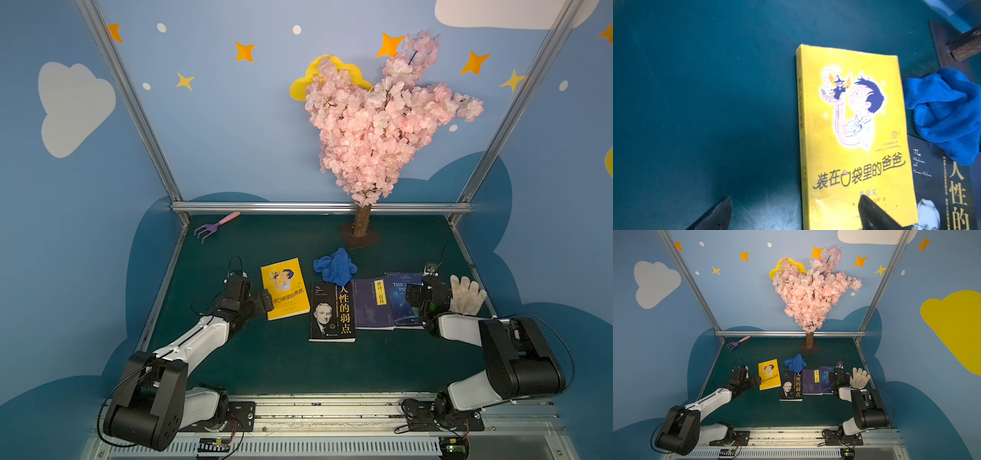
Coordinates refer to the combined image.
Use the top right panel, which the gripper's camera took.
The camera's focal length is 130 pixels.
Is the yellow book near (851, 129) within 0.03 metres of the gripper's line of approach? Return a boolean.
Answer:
False
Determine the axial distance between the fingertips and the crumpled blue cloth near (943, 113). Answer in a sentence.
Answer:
In the pointing direction, the distance still to close between the jaws and the crumpled blue cloth near (943, 113) is 11.3 centimetres.
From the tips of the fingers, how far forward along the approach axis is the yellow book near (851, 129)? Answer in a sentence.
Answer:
The gripper's remaining advance to be level with the yellow book near (851, 129) is 6.4 centimetres.
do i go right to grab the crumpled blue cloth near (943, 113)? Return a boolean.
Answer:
True
